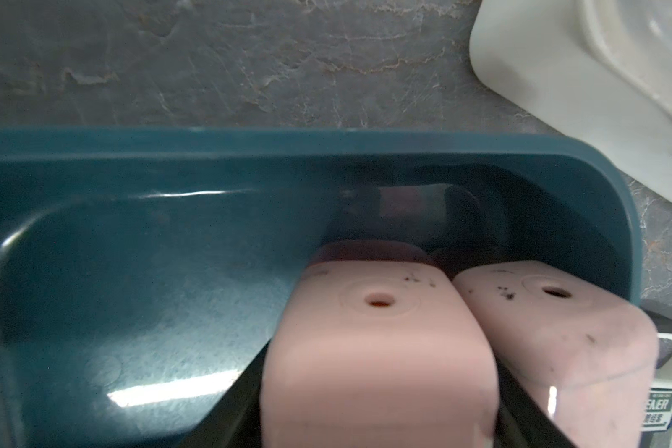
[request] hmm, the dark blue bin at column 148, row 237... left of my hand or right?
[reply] Left.
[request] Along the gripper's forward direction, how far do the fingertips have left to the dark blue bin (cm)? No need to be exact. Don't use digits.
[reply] Three centimetres.
